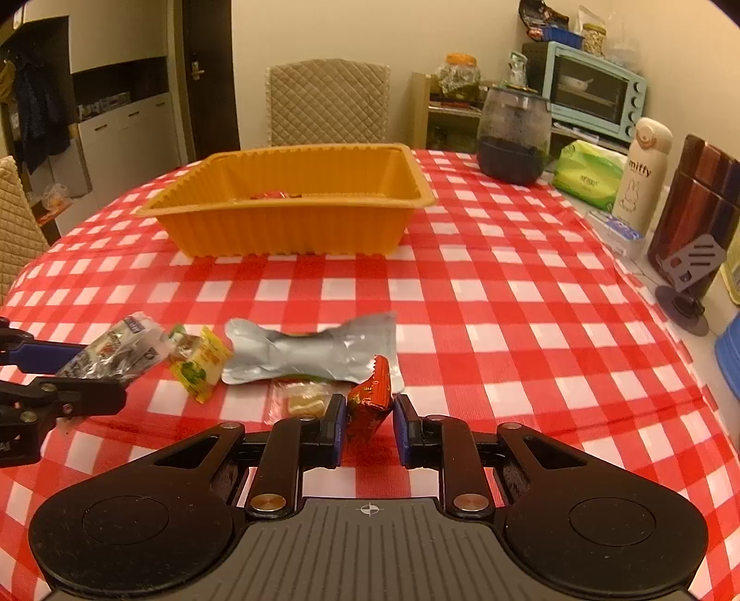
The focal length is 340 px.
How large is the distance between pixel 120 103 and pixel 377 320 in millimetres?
3010

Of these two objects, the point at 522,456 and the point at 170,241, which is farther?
the point at 170,241

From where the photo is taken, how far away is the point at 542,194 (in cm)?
48.0

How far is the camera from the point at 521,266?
32.2cm

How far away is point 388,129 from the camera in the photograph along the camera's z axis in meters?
1.292

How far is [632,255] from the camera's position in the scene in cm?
35.4

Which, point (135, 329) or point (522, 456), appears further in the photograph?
point (135, 329)

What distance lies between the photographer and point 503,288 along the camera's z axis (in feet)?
0.966

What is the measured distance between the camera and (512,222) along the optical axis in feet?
1.302

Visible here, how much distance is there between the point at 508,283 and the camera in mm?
299

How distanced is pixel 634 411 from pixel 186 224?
0.407 meters

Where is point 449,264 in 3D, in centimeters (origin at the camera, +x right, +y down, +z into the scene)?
(7.5, -5.2, 31.8)

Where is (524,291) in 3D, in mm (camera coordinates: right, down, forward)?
(141, -25, 292)

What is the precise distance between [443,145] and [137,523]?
4.926 feet

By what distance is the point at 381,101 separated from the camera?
1039mm

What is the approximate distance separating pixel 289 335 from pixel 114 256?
0.297 meters

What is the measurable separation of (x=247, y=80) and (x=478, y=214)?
1313mm

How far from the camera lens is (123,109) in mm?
1709

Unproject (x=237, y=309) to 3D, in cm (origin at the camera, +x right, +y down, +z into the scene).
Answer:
(-10.8, -0.8, 26.8)

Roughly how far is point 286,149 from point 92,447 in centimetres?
40.7

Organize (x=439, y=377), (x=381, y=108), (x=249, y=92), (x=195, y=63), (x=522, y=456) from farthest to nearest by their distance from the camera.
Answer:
(x=195, y=63) → (x=249, y=92) → (x=381, y=108) → (x=439, y=377) → (x=522, y=456)

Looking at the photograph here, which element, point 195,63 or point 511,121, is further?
point 195,63

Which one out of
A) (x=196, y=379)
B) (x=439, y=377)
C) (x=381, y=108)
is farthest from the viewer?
(x=381, y=108)
